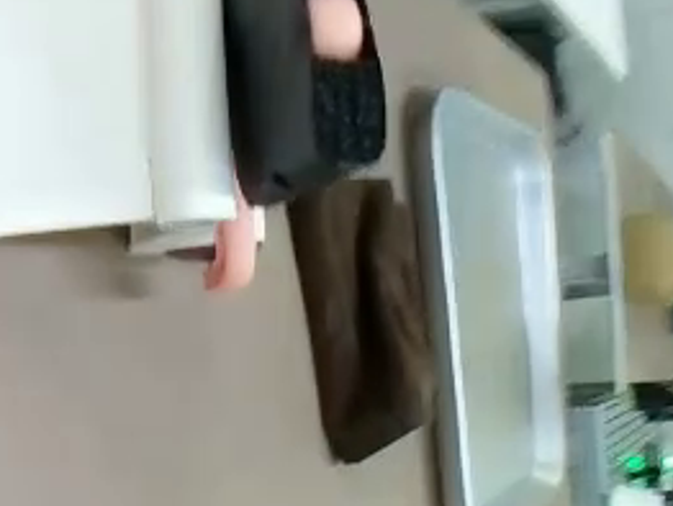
In the real scene, the spot at pixel (96, 26) and the spot at pixel (625, 106) are separated by 425.8 cm, point to point.
In the real scene, the spot at pixel (597, 52) and the spot at pixel (486, 44) are separated by 67.4 cm, point to point.
In the real scene, the spot at pixel (34, 260) and the spot at pixel (37, 458) are separated by 7.5 cm, point to point.
The depth at the spot at pixel (597, 52) is 148.5 cm.
In the depth comparison of the spot at pixel (37, 458) and the spot at pixel (163, 484), the closer one is the spot at pixel (37, 458).
Ranking the spot at pixel (486, 44) and the spot at pixel (96, 26) by depth, the farther comes out as the spot at pixel (486, 44).
The distance between the camera and the spot at pixel (625, 106) comes out to 426.1 cm.
Seen from the camera, the spot at pixel (34, 260) lies at a depth of 34.5 cm.
